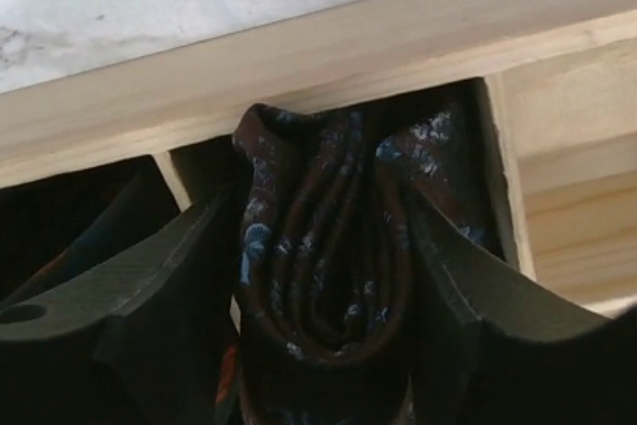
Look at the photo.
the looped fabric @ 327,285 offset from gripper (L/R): 3 millimetres right.
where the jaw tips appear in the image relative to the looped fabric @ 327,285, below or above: Above.
